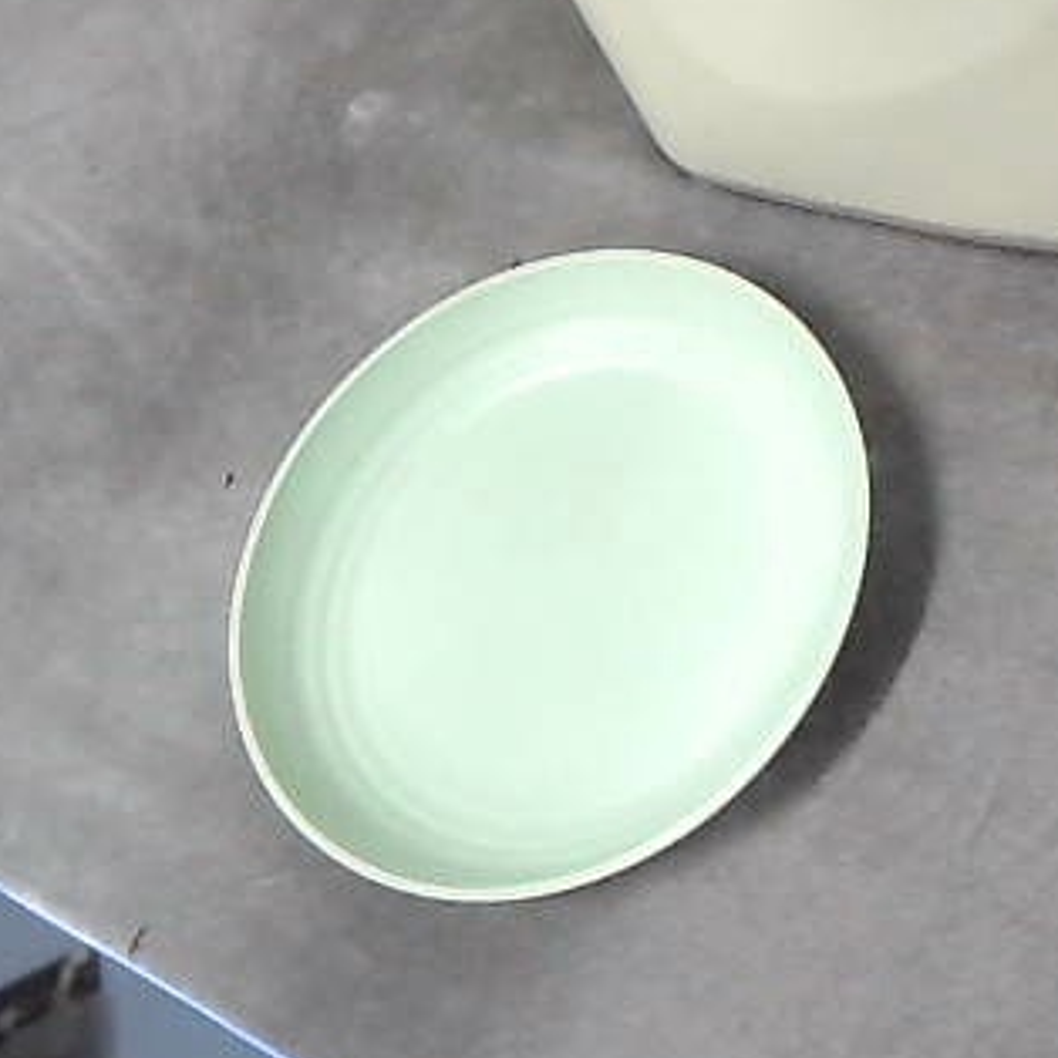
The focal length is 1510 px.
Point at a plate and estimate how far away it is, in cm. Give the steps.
Position in the image: (550, 561)
Endpoints: (339, 857), (764, 291)
Size in pixels = sqrt((764 - 339)**2 + (857 - 291)**2) = 708 px
True size ~ 19.7 cm
Distance from the camera = focal length * true size / size in pixels = 1510 * 19.7 / 708 = 42.0 cm
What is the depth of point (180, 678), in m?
0.496
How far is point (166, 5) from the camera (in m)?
0.625
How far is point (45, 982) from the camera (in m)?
0.120
